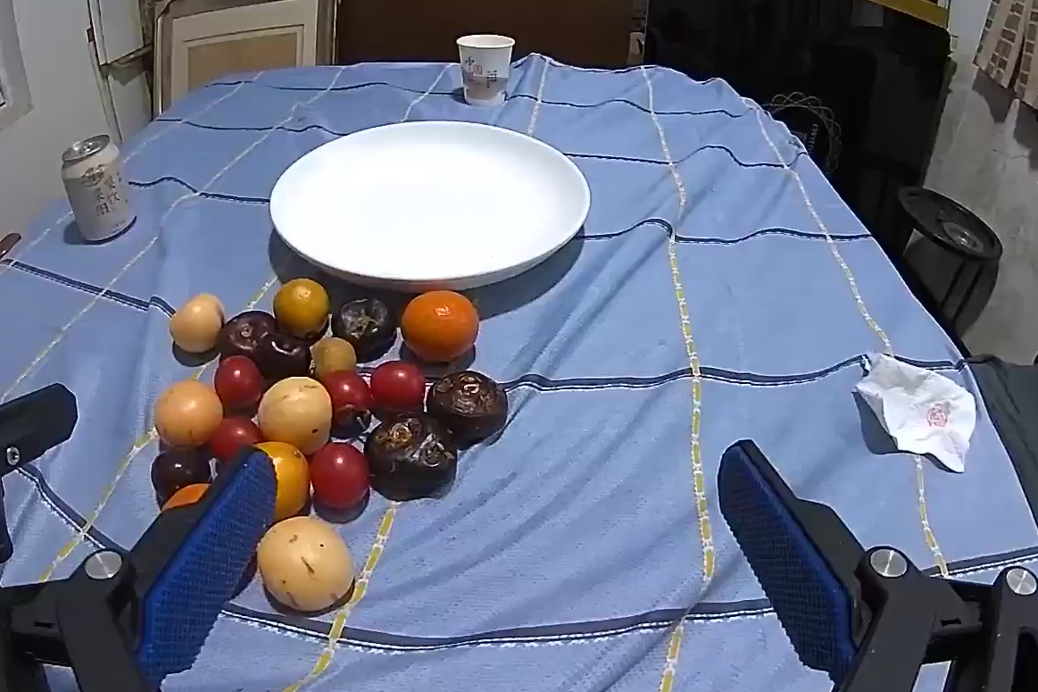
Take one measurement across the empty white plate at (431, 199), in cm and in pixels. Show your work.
Actual span ≈ 25.2 cm
Edges: (269, 206), (590, 206)
Apparent span = 590 − 269 = 321 px
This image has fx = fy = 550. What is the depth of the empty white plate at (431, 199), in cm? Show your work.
Depth = focal length × actual span ÷ apparent span = 550 × 25.2 ÷ 321 = 43.2 cm
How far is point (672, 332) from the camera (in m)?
0.35
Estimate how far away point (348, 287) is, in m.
0.38
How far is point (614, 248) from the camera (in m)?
0.42
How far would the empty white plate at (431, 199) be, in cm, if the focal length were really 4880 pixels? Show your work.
Depth = focal length × actual span ÷ apparent span = 4880 × 25.2 ÷ 321 = 383.1 cm
